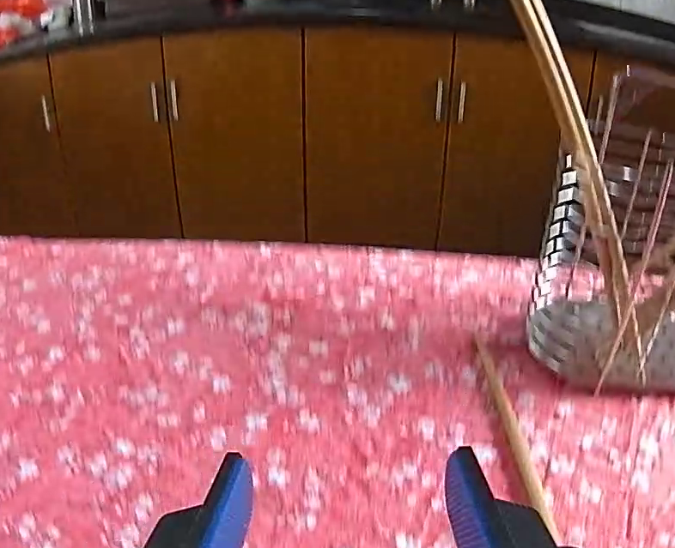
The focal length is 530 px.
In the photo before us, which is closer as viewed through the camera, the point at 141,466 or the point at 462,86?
the point at 141,466

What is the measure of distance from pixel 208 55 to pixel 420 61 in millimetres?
542

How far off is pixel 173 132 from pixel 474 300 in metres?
1.252

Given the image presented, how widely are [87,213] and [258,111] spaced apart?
657 millimetres

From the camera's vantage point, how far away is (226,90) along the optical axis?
1327mm

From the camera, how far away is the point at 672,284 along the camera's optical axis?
254mm

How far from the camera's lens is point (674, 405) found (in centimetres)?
25.9

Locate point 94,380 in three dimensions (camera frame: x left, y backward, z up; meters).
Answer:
(0.140, -0.276, -0.058)

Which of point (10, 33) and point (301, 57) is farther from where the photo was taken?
point (10, 33)

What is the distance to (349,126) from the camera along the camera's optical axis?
135.6cm

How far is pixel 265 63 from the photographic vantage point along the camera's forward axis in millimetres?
1283

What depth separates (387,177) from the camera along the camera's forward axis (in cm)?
142.5

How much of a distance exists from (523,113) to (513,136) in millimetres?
70

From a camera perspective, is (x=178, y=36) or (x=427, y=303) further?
(x=178, y=36)

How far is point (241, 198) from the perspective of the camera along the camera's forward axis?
1.490 meters

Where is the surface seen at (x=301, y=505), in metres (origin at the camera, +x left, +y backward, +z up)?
(0.016, -0.211, -0.098)

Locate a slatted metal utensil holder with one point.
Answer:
[660,254]

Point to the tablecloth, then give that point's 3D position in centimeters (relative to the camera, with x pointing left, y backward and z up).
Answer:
(51,417), at (15.5, -24.9, -7.4)

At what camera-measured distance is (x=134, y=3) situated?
1634mm
